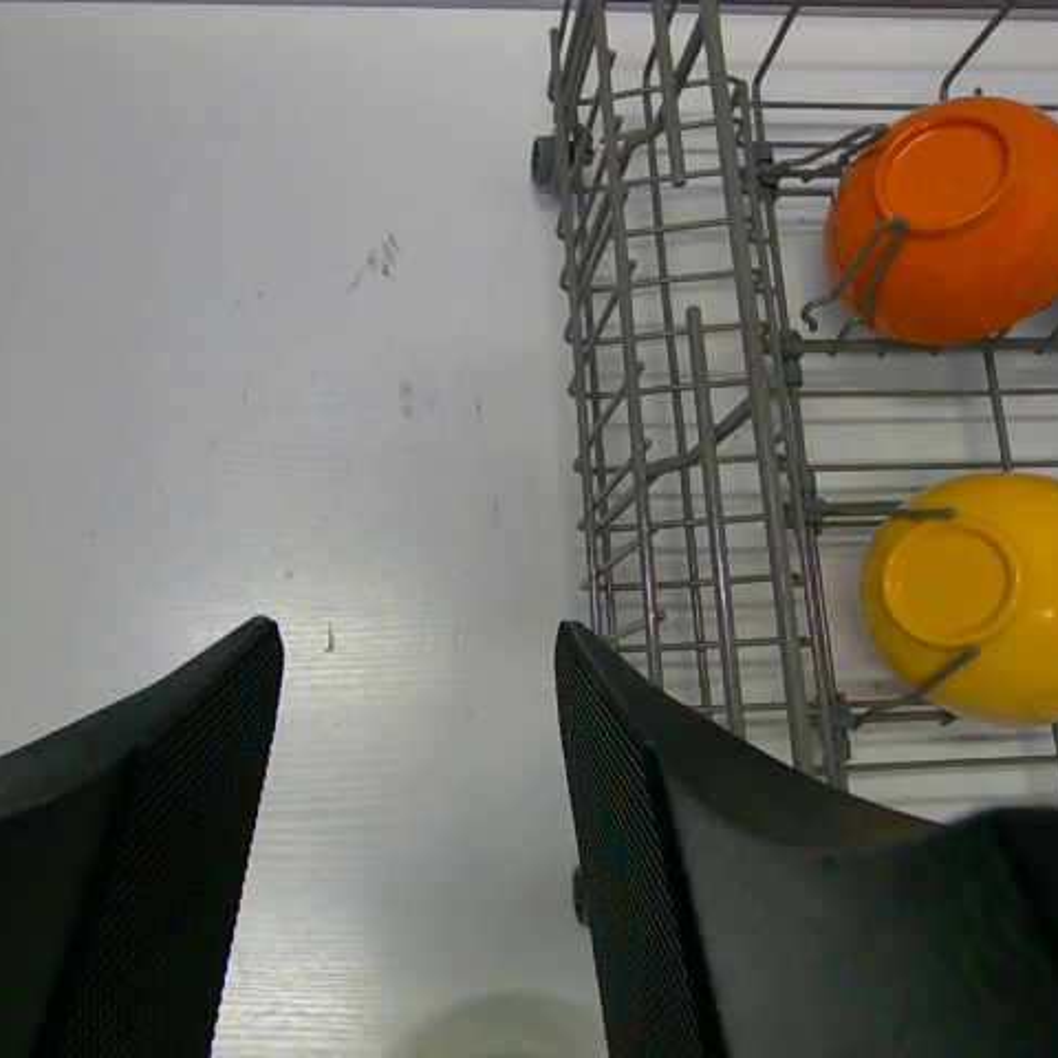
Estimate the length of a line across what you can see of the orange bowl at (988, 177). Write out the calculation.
Actual span ≈ 10.5 cm
Edge pixels: (888, 128), (1033, 312)
Span in the image = √((1033 - 888)² + (312 - 128)²) = 234 px
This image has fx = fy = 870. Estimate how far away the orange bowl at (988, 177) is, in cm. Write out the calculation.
Depth = focal length · actual span / span in the image = 870 · 10.5 / 234 = 39.0 cm
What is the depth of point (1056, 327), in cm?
46.1
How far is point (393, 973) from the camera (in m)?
0.397
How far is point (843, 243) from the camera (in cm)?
41.2
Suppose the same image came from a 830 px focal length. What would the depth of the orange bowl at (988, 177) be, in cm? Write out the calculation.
Depth = focal length · actual span / span in the image = 830 · 10.5 / 234 = 37.2 cm
